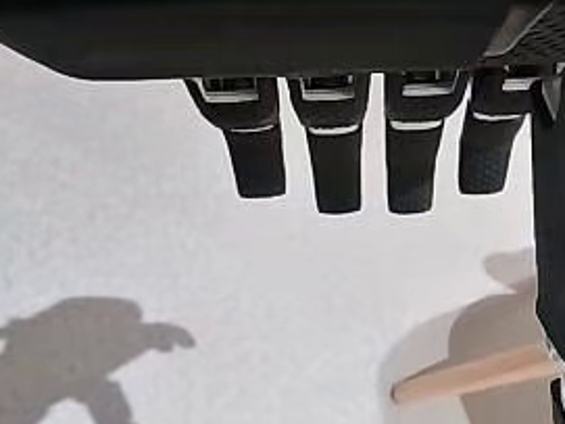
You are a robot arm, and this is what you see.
- Estimate how far from the lens the surface at <119, 195> is.
- Roughly 68.3 centimeters.
- Find the depth of the surface at <242, 377>.
- Roughly 66.3 centimeters.
- The surface at <115, 172> is it farther from camera than the surface at <376, 195>?
- No.
- Guess how far the surface at <169, 193> is from the lens.
- Roughly 71.1 centimeters.
- i need the depth for the surface at <53, 82>
- Roughly 69.8 centimeters.
- If I'm looking through this camera, how far away is the surface at <176, 333>?
- Roughly 64.9 centimeters.
